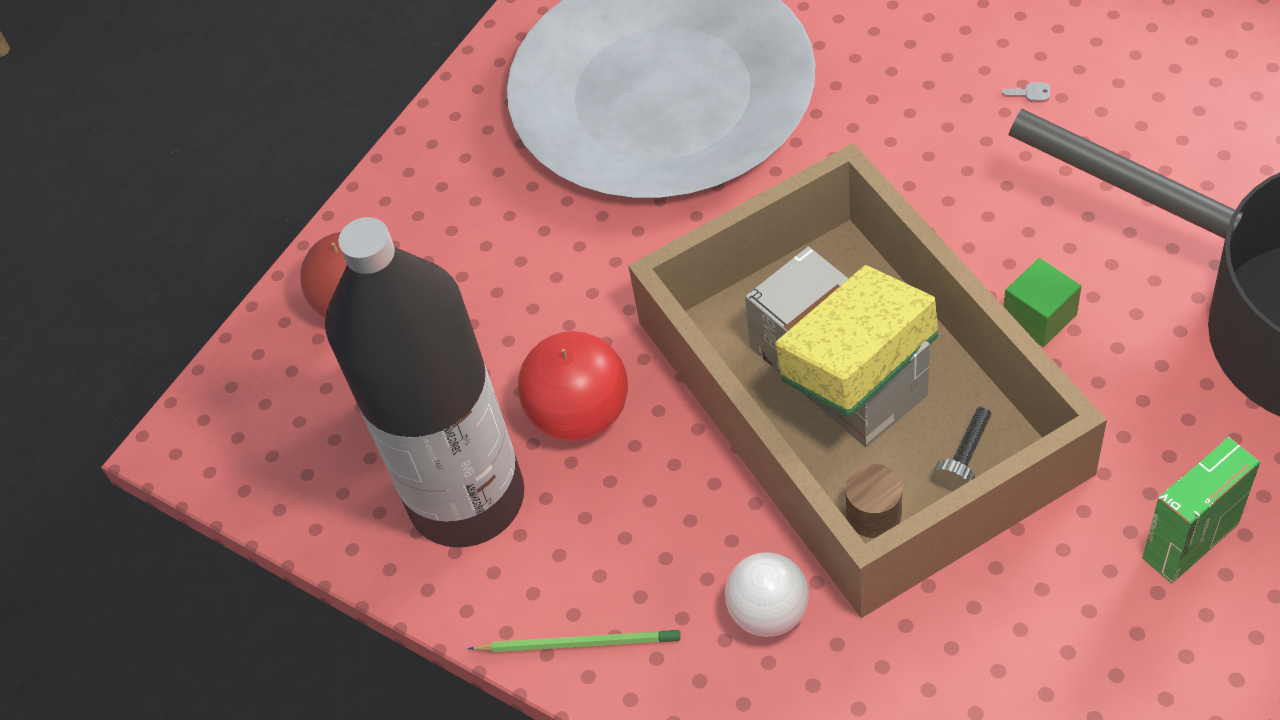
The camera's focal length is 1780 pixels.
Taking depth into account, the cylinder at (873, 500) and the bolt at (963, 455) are 0.08 metres apart.
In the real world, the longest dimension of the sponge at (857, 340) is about 0.11 metres.
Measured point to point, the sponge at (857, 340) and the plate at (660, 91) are 0.38 metres apart.
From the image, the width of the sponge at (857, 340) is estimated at 0.07 metres.
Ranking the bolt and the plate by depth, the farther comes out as the plate.
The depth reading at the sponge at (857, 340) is 1.21 metres.
